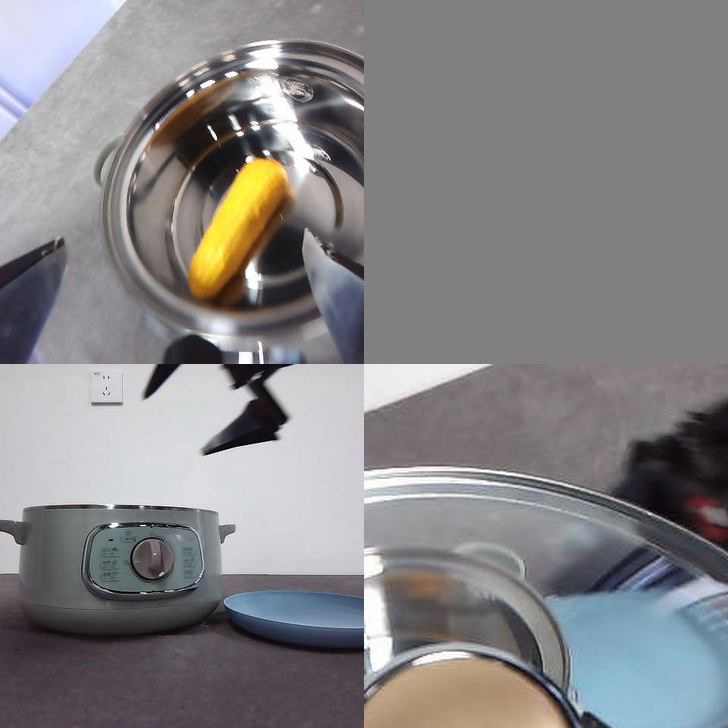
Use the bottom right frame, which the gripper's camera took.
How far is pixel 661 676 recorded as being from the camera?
0.63 meters

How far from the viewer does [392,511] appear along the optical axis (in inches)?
8.05

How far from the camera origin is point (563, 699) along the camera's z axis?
10.9 centimetres

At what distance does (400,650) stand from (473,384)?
2.927ft

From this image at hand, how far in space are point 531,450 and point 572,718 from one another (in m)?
0.82

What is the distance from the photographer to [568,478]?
869mm

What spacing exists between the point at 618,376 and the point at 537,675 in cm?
100.6

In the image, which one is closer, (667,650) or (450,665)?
(450,665)

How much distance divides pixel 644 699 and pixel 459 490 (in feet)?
1.45

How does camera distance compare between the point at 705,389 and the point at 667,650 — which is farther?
the point at 705,389

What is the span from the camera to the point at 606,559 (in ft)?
0.72

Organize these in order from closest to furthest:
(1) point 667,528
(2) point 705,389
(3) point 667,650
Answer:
(1) point 667,528
(3) point 667,650
(2) point 705,389

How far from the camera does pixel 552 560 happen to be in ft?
0.71

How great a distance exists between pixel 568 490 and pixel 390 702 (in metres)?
0.13

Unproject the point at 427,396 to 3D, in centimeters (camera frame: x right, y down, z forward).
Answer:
(-17.2, -21.6, 101.0)

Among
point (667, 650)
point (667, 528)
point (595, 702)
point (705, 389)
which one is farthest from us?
point (705, 389)

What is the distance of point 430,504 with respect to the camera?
20.9cm

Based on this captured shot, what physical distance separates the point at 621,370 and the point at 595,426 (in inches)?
6.67

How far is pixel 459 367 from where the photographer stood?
1061 millimetres

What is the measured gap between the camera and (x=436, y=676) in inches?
4.19

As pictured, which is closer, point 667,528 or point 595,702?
point 667,528

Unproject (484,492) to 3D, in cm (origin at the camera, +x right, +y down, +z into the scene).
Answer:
(-1.9, -1.6, 21.4)

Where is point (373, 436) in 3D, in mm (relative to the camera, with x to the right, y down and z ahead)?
(-230, -147, 922)
